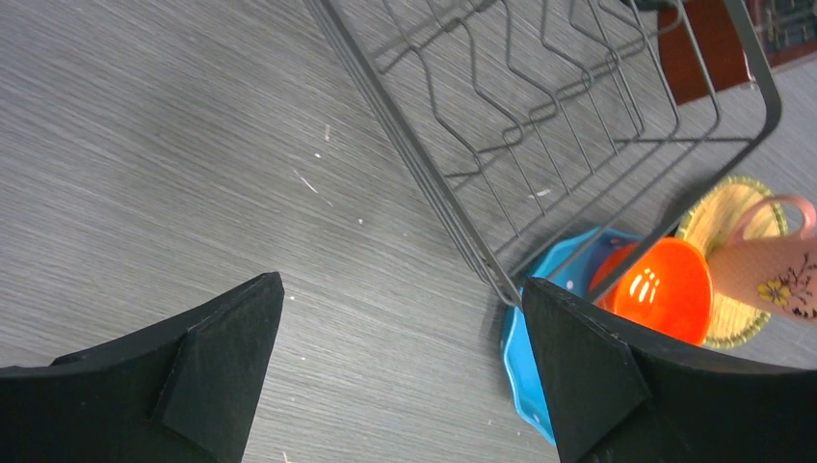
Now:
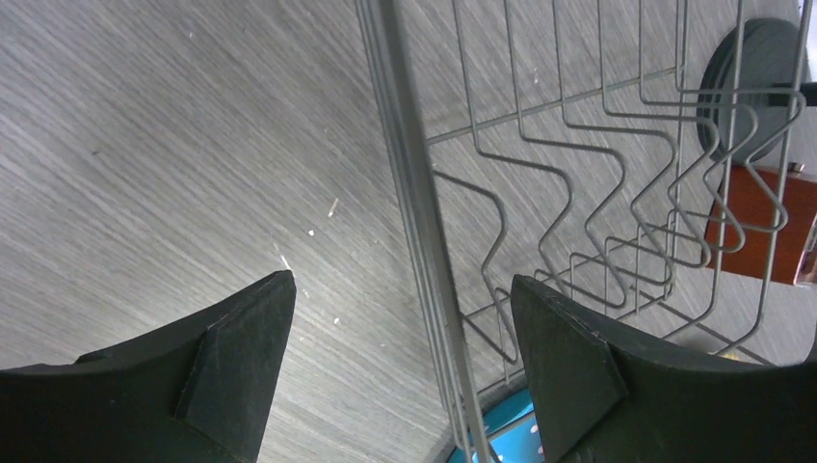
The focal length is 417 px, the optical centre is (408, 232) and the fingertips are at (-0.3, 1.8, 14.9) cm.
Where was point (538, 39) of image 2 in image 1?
out of view
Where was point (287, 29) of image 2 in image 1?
[252, 15]
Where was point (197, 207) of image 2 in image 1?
[232, 155]
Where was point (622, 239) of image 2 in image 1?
[571, 90]
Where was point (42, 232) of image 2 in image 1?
[140, 197]
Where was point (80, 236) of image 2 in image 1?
[163, 194]
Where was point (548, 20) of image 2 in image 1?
out of view
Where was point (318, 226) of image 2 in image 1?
[321, 149]
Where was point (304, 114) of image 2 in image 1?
[283, 70]
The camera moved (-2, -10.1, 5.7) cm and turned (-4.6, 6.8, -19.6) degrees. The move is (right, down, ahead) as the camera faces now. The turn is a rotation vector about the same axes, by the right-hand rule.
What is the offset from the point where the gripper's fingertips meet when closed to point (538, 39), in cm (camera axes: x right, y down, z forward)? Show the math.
Match in image 1: out of view, so can't triangulate
Depth by eye ≈ 24.5 cm
Right of the camera = (x − centre x) × depth ÷ focal length = (538 − 408) × 24.5 ÷ 417 = 7.6 cm
Down from the camera = (y − centre y) × depth ÷ focal length = (39 − 232) × 24.5 ÷ 417 = -11.3 cm
Offset = (right, down, depth) − fingertips = (7.6, -11.3, 24.5) − (-0.3, 1.8, 14.9) = (7.9, -13.1, 9.6) cm
Is that point where the fingertips would close? no
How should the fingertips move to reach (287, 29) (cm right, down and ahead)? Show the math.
Match in image 1: (252, 15)
Lens distortion: small
Corrected for the turn = (252, 15) rotated by (4.6, -6.8, 19.6) degrees = (282, -93)
Disparity in y = -93 − 29 = -122 px
Pixels from centre = -93 − 232 = -325 px
Depth = (focal length × move down − pixels from centre × move ahead) ÷ disparity = (417 × (-10.1) − (-325) × 5.7) ÷ (-122) = (-4211.7 − (-1852.5)) ÷ (-122) = -2359.2 ÷ (-122) = 19.3 cm
Right of the camera = (x − centre x) × depth ÷ focal length = (287 − 408) × 19.3 ÷ 417 = -5.6 cm
Down from the camera = (y − centre y) × depth ÷ focal length = (29 − 232) × 19.3 ÷ 417 = -9.4 cm
Offset = (right, down, depth) − fingertips = (-5.6, -9.4, 19.3) − (-0.3, 1.8, 14.9) = (-5.3, -11.2, 4.4) cm
Is that point where the fingertips would close? no
